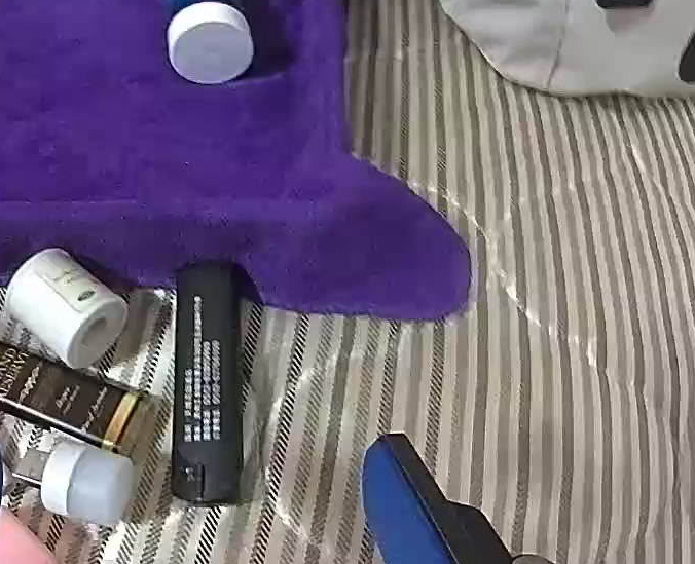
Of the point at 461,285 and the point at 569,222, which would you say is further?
the point at 569,222

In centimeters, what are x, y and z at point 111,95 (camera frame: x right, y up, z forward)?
(-10.2, 8.4, 25.8)

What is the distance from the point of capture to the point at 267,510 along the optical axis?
0.182m

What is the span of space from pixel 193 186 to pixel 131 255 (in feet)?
0.155

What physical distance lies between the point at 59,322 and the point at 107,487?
0.054 m

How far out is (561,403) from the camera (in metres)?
0.209

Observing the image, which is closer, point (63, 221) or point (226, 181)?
point (63, 221)

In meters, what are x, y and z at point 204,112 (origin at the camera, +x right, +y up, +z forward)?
(-0.059, 0.072, 0.256)

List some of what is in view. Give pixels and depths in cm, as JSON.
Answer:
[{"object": "brown gold-banded tube", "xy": [48, 397], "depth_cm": 18.2}, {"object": "white jar", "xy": [69, 306], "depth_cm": 18.0}, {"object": "blue-and-white bottle", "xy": [208, 16], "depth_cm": 23.8}, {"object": "USB night light", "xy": [84, 479], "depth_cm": 16.0}, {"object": "purple towel", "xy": [48, 155], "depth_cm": 23.9}, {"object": "black cylinder", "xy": [208, 381], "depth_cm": 18.7}]

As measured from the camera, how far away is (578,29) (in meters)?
0.243

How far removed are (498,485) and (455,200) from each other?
0.111m

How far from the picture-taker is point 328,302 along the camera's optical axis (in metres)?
0.211

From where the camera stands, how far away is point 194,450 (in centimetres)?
17.8

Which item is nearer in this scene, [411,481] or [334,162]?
[411,481]

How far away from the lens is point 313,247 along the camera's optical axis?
7.70 inches

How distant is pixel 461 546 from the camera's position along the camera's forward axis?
85mm

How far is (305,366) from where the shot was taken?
207 millimetres

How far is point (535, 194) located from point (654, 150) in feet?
0.261
